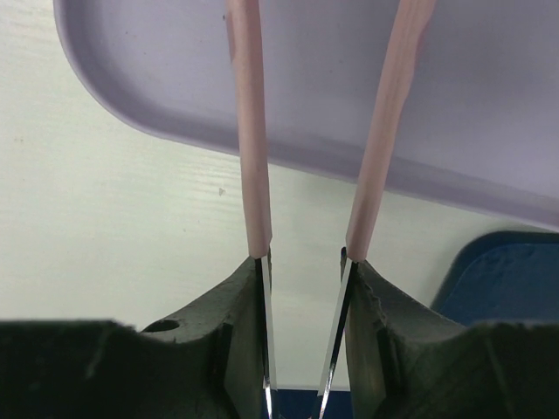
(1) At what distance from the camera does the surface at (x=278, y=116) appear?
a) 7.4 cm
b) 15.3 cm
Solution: b) 15.3 cm
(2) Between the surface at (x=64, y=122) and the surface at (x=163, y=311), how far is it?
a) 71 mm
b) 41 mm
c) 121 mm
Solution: c) 121 mm
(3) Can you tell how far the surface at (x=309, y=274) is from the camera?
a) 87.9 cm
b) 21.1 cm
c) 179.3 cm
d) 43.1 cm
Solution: b) 21.1 cm
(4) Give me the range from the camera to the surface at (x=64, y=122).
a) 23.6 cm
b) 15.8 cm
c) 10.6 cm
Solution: b) 15.8 cm
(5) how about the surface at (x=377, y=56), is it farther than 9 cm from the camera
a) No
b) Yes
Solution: b) Yes
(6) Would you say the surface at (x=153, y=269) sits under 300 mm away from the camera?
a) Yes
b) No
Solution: a) Yes
